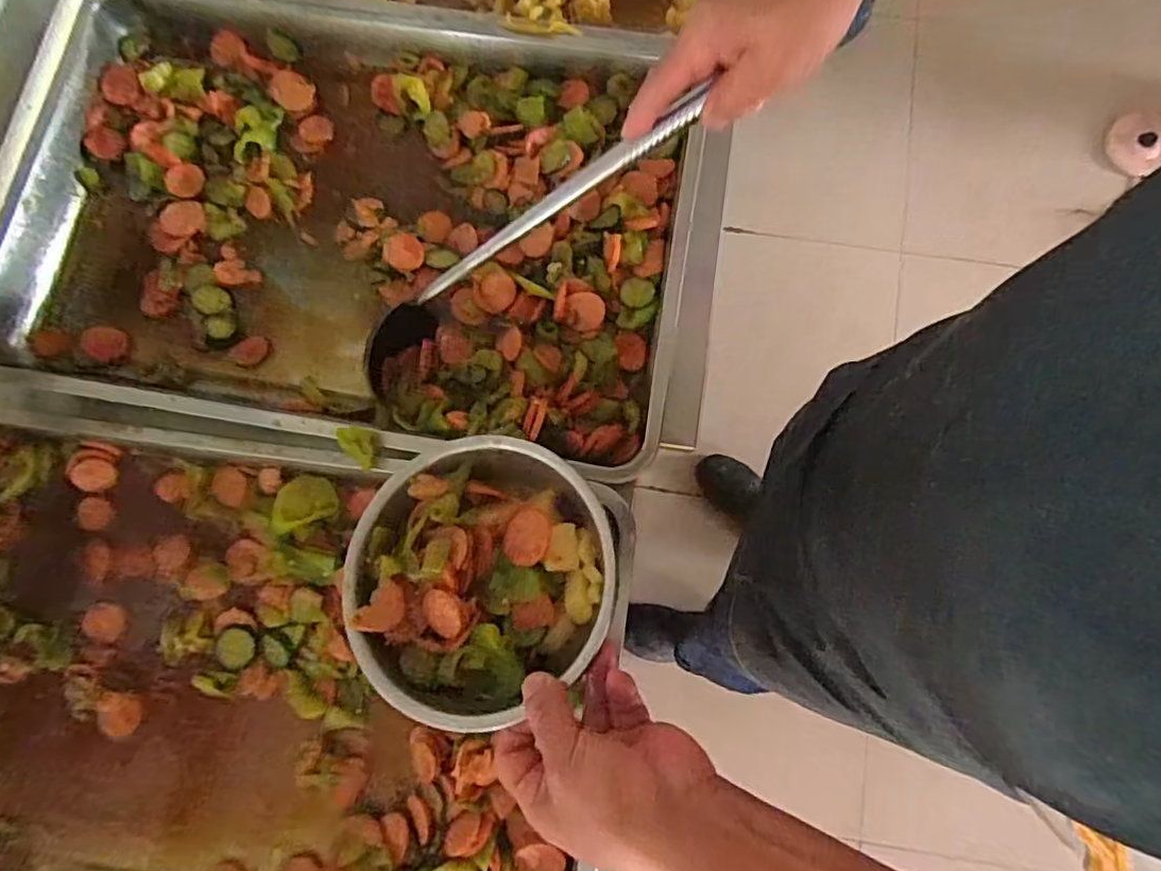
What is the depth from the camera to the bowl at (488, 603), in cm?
42.3
